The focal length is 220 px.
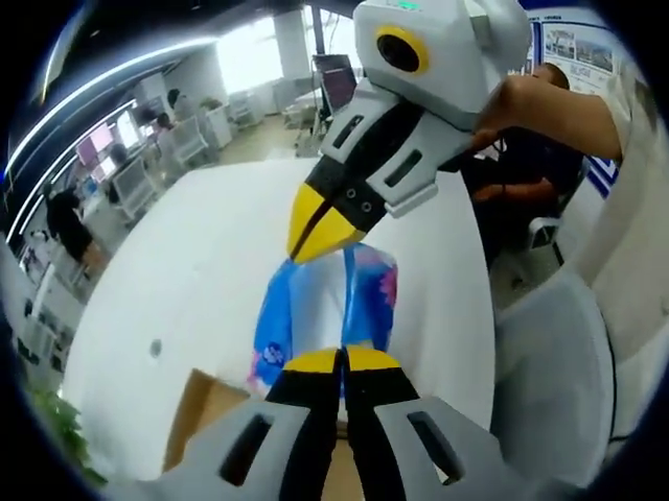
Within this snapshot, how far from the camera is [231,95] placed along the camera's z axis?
10.680ft

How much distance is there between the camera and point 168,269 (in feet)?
1.424

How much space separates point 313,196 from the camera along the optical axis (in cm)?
13.0

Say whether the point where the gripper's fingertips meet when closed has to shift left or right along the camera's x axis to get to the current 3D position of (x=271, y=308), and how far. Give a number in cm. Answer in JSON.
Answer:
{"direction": "left", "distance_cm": 4.4}

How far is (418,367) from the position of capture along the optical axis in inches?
10.32

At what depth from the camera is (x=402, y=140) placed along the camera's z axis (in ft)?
0.403

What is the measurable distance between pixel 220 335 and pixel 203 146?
305.3 cm

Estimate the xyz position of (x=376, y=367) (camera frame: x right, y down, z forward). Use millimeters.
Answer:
(14, 48, 79)

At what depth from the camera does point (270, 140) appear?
10.226 ft

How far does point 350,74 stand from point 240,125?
4.113 metres

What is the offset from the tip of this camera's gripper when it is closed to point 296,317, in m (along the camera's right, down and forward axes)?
(-0.026, -0.008, 0.006)

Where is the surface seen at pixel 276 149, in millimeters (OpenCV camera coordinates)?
(-934, -1396, 2799)

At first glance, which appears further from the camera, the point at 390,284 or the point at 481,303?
the point at 481,303

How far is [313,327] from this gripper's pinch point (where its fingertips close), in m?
0.017

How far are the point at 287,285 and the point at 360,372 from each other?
0.255ft

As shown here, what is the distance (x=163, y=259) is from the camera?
0.464 metres

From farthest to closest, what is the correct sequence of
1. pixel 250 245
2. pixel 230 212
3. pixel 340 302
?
pixel 230 212 → pixel 250 245 → pixel 340 302

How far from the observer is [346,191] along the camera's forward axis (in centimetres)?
12.3

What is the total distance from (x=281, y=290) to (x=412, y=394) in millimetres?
102

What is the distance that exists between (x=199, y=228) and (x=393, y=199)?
60.2cm

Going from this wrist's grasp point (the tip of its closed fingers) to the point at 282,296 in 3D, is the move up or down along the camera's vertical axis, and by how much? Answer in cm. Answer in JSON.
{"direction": "up", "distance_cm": 2.0}

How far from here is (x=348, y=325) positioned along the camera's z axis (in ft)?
0.431

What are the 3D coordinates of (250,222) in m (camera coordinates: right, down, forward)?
(-0.227, -0.064, 0.508)

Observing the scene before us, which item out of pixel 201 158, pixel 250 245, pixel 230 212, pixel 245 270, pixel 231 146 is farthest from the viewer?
pixel 231 146

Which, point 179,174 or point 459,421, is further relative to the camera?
point 179,174

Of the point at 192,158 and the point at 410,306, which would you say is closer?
the point at 410,306

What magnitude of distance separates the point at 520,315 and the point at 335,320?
298 millimetres
